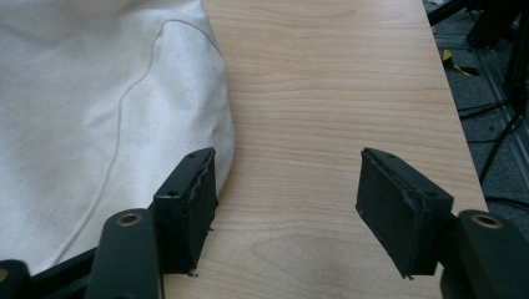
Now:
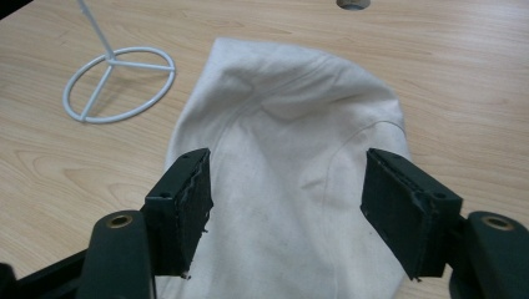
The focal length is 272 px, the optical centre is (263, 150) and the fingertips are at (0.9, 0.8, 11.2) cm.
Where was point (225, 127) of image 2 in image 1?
out of view
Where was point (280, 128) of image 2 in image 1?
[39, 51]
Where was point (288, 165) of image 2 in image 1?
[62, 99]
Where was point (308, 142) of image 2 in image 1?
[97, 69]
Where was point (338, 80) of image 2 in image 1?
out of view
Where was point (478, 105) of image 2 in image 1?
[326, 18]
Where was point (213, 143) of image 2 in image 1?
out of view
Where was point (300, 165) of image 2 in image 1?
[86, 100]
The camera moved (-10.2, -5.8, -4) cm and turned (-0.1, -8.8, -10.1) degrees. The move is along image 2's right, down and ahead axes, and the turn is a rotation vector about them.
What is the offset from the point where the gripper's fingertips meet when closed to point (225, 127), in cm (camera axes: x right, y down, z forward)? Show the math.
In image 1: out of view, so can't triangulate
Depth by eye ~ 17.7 cm
Right of the camera = (x - centre x) * depth / focal length = (225 - 263) * 17.7 / 272 = -2.5 cm
Down from the camera = (y - centre y) * depth / focal length = (127 - 150) * 17.7 / 272 = -1.5 cm
From the fingertips = (right, down, depth) - fingertips = (-2.5, -1.5, 17.7) - (0.9, 0.8, 11.2) = (-3.4, -2.3, 6.5) cm
Is that point where the fingertips would close? no
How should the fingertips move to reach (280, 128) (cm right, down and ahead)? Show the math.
In image 1: (39, 51)
Lens distortion: small
Without the rotation = (39, 51) rotated by (0.1, 8.8, 10.1) degrees = (119, 30)
Parallax in x = 119 - 280 = -161 px
Pixels from centre = 119 - 263 = -144 px
Depth = (focal length * move right - pixels from centre * move ahead) / parallax = (272 * (-10.2) - (-144) * (-4)) / (-161) = (-2774.4 - 576) / (-161) = -3350.4 / (-161) = 20.8 cm
Right of the camera = (x - centre x) * depth / focal length = (280 - 263) * 20.8 / 272 = 1.3 cm
Down from the camera = (y - centre y) * depth / focal length = (128 - 150) * 20.8 / 272 = -1.7 cm
From the fingertips = (right, down, depth) - fingertips = (1.3, -1.7, 20.8) - (0.9, 0.8, 11.2) = (0.4, -2.5, 9.6) cm
Is that point where the fingertips would close? no
